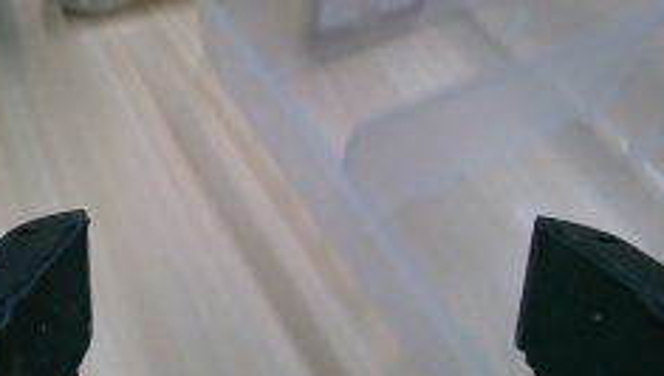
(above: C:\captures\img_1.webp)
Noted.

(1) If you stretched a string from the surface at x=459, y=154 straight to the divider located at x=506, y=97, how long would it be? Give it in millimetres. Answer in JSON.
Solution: {"estimate_mm": 25}
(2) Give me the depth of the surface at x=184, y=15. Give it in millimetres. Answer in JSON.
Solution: {"estimate_mm": 274}
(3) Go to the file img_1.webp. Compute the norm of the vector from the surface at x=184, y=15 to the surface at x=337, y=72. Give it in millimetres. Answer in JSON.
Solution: {"estimate_mm": 75}
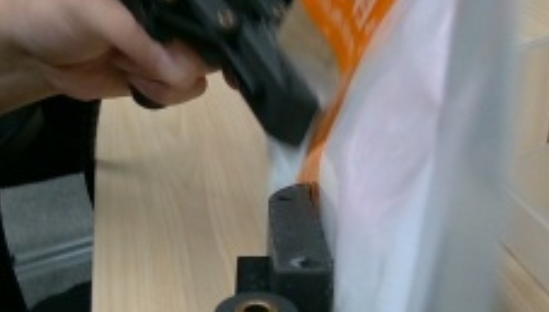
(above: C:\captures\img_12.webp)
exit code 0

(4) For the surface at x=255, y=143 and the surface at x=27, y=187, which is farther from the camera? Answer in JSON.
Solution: {"estimate": "surface at x=27, y=187"}
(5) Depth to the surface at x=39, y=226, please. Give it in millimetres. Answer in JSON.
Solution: {"estimate_mm": 1408}
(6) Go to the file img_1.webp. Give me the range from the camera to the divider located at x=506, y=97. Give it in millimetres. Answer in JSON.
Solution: {"estimate_mm": 212}
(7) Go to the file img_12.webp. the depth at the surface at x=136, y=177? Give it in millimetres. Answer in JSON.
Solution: {"estimate_mm": 393}
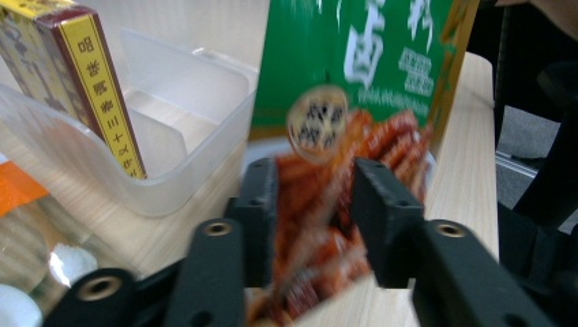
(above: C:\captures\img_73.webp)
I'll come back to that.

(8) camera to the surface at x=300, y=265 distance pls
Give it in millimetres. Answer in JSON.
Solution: {"estimate_mm": 135}
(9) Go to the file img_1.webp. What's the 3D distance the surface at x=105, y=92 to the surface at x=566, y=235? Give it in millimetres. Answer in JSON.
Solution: {"estimate_mm": 201}
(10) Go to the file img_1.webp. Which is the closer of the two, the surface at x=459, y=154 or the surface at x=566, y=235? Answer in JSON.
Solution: {"estimate": "surface at x=566, y=235"}
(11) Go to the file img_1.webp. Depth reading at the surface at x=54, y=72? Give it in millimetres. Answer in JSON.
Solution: {"estimate_mm": 246}
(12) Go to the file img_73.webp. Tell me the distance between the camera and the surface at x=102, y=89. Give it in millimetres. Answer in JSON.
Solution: {"estimate_mm": 158}
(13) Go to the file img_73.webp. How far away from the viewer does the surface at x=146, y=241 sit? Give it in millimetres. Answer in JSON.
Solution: {"estimate_mm": 197}
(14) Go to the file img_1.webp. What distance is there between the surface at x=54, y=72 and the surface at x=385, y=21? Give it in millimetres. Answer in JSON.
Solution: {"estimate_mm": 142}
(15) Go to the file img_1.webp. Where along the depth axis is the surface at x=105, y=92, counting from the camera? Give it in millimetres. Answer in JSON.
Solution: {"estimate_mm": 243}
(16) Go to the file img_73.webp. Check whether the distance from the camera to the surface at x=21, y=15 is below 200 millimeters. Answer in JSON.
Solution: {"estimate": true}
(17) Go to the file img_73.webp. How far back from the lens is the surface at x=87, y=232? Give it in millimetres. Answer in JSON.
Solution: {"estimate_mm": 177}
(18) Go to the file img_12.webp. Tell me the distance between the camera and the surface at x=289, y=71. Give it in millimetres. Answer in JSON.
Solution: {"estimate_mm": 175}
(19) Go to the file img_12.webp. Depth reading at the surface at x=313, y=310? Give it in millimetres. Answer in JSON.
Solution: {"estimate_mm": 78}
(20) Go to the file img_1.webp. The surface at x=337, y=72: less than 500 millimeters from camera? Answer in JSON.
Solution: {"estimate": true}
